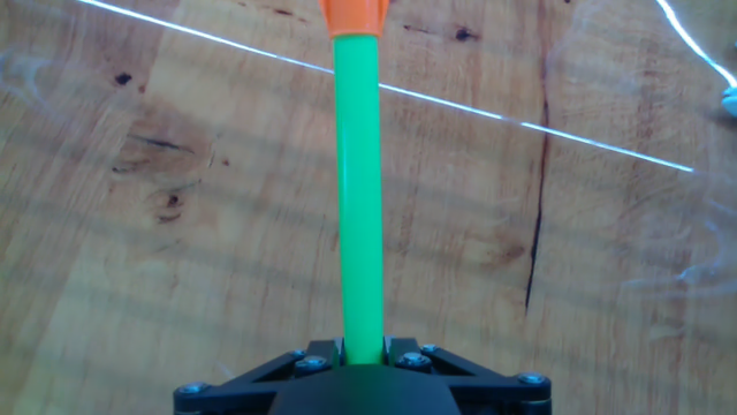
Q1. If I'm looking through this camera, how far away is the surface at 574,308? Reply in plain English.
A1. I'd estimate 0.331 meters.

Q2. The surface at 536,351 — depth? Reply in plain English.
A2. About 0.321 meters from the camera.

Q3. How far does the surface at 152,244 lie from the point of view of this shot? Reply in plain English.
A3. Approximately 0.315 meters.

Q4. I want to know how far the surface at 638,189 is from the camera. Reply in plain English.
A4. Roughly 0.357 meters.

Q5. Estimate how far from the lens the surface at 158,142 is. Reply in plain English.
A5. 0.332 meters, roughly.

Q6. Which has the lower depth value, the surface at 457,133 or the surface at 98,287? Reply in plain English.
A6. The surface at 98,287 is nearer the lens.

